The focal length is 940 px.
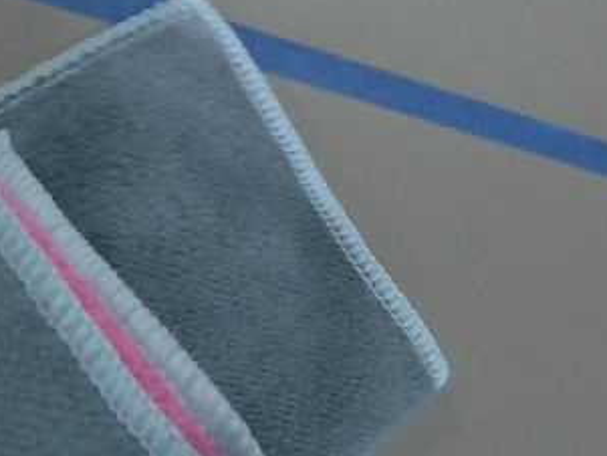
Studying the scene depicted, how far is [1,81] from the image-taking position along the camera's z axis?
214 mm

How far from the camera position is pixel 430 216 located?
264mm

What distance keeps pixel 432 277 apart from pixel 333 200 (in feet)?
0.14

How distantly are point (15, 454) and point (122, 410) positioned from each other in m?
0.02

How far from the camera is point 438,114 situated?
26.5 cm

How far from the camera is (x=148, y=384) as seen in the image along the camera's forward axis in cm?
18.6

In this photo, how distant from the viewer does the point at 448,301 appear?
0.876ft

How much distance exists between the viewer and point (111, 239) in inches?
8.58

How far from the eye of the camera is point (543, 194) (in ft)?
0.92

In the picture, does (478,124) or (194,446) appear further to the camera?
(478,124)

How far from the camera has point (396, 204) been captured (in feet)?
0.85

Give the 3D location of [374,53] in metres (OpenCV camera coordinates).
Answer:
(0.020, -0.048, 0.257)

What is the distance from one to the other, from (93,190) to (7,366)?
0.05 metres

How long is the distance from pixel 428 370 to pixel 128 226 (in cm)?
9.0

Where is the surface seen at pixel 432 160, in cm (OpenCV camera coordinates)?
(3.6, -1.9, 26.4)

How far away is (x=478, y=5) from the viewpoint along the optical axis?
27.1 cm

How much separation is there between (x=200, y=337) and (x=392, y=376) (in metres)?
0.05

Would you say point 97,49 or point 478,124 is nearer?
point 97,49

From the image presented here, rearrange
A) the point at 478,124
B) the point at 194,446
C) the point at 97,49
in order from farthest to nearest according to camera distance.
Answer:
the point at 478,124, the point at 97,49, the point at 194,446

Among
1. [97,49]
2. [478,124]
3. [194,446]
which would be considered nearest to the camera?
[194,446]

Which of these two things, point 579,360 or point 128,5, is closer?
point 128,5

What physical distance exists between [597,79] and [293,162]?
0.359ft

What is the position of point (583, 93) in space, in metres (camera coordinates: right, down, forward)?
(0.085, -0.041, 0.286)
